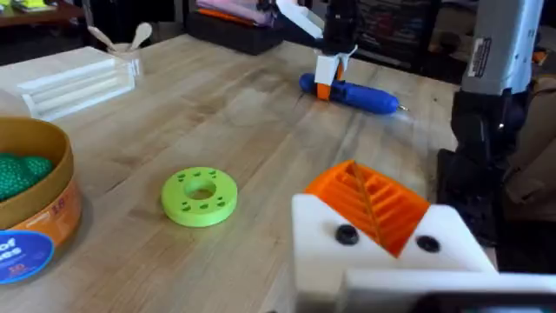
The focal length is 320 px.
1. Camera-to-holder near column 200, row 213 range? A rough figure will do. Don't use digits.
Thirty-six centimetres.
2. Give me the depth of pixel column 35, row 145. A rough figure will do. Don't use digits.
Thirty-three centimetres.
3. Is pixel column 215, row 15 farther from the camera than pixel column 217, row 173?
Yes.
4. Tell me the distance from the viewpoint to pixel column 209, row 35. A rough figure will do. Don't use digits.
Eighty-nine centimetres.
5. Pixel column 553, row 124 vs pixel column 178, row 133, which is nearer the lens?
Pixel column 178, row 133.
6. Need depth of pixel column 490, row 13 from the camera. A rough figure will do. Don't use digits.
Thirty-seven centimetres.
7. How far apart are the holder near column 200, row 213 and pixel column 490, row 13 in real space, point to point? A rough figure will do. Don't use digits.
Forty-one centimetres.
